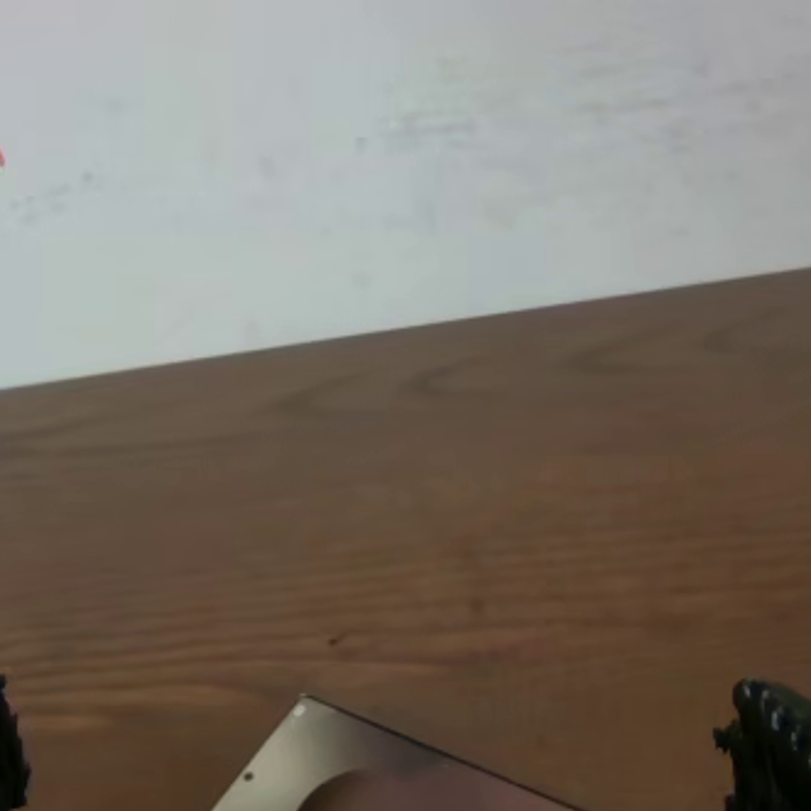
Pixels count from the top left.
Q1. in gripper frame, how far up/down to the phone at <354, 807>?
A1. 150 millimeters down

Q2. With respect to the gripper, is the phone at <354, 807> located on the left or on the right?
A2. left

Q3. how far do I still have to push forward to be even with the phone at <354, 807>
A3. 110 millimeters

